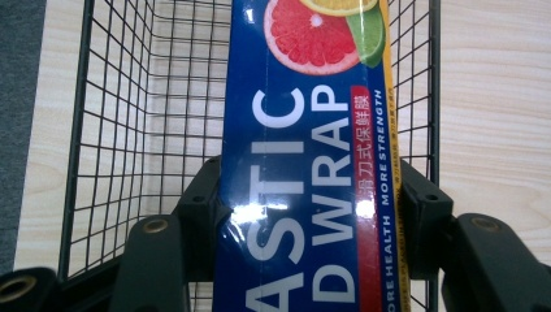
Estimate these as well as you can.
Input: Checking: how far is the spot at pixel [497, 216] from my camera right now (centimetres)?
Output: 21.1 cm
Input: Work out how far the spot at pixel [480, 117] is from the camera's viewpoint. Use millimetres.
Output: 213 mm
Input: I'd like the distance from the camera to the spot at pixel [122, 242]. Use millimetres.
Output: 178 mm
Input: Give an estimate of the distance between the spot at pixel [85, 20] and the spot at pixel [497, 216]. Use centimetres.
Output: 27.9 cm
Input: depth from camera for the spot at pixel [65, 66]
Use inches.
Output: 7.1 in
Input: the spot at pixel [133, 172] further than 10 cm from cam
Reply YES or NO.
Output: YES
